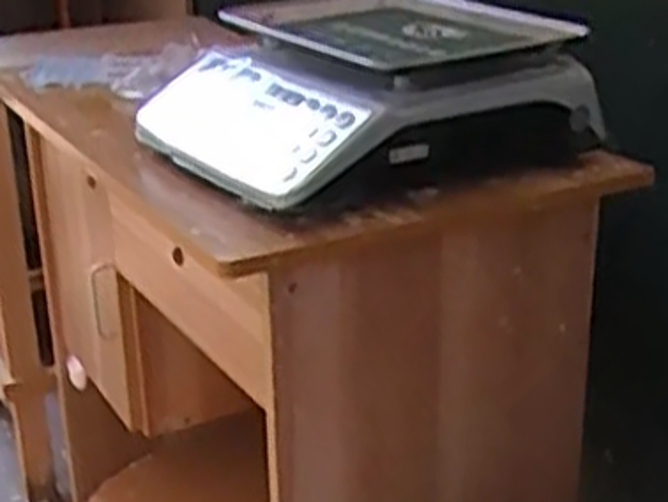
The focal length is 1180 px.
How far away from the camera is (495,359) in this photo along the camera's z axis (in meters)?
1.08

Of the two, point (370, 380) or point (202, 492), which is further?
point (202, 492)

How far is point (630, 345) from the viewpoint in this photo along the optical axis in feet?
4.46

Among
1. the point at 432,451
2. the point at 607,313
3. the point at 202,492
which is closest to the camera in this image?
the point at 432,451

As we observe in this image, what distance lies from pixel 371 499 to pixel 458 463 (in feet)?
0.30

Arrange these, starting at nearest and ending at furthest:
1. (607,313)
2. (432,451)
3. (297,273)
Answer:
(297,273), (432,451), (607,313)

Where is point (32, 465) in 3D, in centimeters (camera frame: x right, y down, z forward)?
(-47.5, 33.8, 184.0)

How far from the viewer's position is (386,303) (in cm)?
99.8

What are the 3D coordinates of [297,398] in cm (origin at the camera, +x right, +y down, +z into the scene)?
(-3.1, 12.8, 101.9)

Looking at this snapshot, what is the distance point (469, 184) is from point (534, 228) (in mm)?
68

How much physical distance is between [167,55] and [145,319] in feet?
1.02

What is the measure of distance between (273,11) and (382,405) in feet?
1.32

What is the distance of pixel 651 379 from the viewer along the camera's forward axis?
4.487 feet

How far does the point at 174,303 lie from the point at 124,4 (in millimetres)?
766

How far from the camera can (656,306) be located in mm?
1309

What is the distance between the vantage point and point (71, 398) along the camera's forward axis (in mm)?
1715

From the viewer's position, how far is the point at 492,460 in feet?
3.73

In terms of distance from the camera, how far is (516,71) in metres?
1.01

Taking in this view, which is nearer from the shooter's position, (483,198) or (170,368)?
(483,198)

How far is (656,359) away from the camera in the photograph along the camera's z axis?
1349 millimetres

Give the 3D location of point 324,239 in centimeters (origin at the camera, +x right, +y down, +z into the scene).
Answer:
(-0.8, -0.9, 94.1)

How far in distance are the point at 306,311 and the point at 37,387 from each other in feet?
3.10
